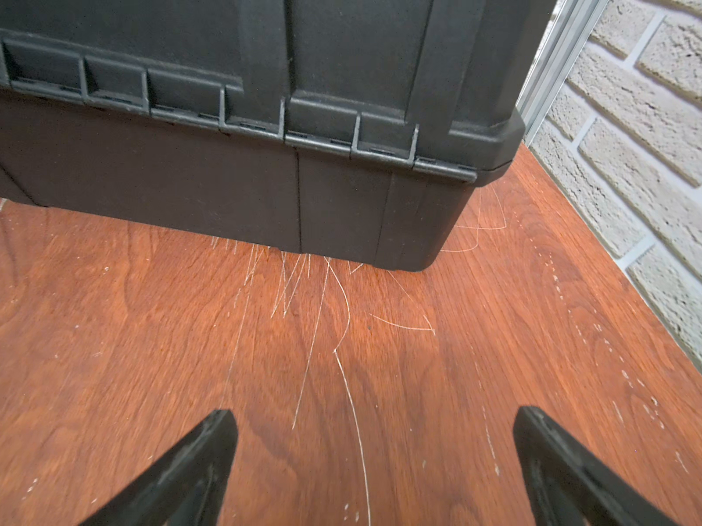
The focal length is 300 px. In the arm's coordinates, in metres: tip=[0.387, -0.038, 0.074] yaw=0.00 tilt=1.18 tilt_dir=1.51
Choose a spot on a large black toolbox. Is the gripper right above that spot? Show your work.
Large black toolbox: pixel (351, 101)
Going straight down, the gripper lands at: (363, 465)
Offset right in the image ≈ -0.021 m
Offset up in the image ≈ 0.108 m
Image right, in the arm's axes = (cos(yaw), sin(yaw)) = (cos(0.00), sin(0.00)) = (1.000, 0.000)
Image up, in the arm's axes = (-sin(yaw), cos(yaw)) = (0.000, 1.000)
Move = offset right * image right + offset up * image up = -0.021 * (1.000, 0.000) + 0.108 * (0.000, 1.000) = (-0.021, 0.108) m
Goal = tip + move = (0.387, -0.038) + (-0.021, 0.108) = (0.366, 0.070) m
Length of the move = sqrt((-0.021)^2 + 0.108^2) = 0.110 m
Lined up (within 0.02 m)? 0.110 >= 0.02, so no
